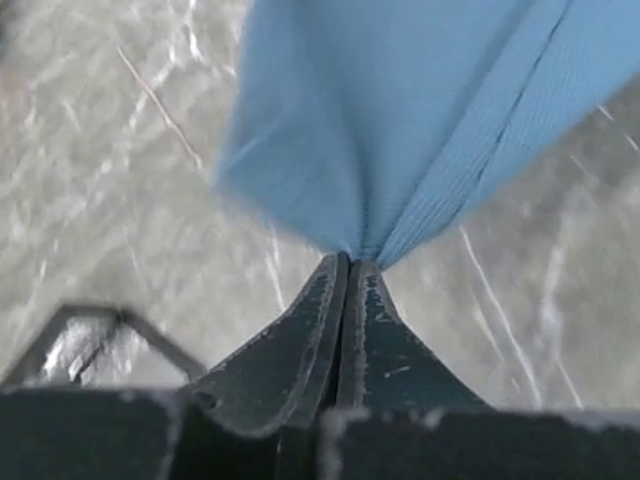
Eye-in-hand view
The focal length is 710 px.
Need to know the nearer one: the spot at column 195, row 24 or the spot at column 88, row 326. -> The spot at column 88, row 326.
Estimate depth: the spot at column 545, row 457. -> Approximately 0.032 m.
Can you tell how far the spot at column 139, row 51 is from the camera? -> Approximately 0.489 m.
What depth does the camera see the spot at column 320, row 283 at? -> Approximately 0.127 m.
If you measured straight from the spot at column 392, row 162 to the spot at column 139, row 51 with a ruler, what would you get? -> Approximately 0.371 m.
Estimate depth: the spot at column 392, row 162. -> Approximately 0.165 m.
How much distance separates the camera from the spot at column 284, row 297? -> Approximately 0.450 m.
